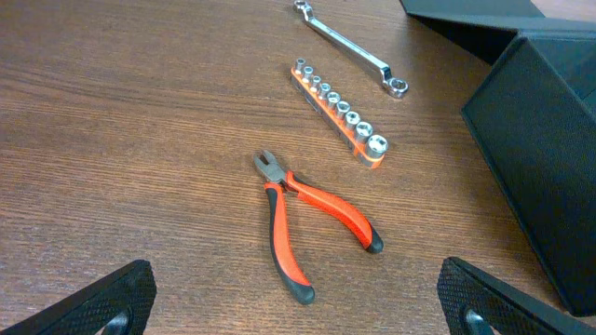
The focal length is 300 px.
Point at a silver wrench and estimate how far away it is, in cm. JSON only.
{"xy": [394, 85], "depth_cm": 28.9}
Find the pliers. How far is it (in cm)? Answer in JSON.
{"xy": [282, 180], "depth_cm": 21.5}
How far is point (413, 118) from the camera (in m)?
0.279
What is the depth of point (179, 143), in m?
0.235
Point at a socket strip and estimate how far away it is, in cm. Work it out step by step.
Pixel: (367, 144)
Edge pixels: (327, 123), (346, 103)
Size in the image = sqrt((346 - 327)^2 + (123 - 103)^2) = 28 px
Real size: about 2.3 cm
Depth = focal length * real size / size in the image = 300 * 2.3 / 28 = 24.6 cm
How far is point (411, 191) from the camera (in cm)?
23.6
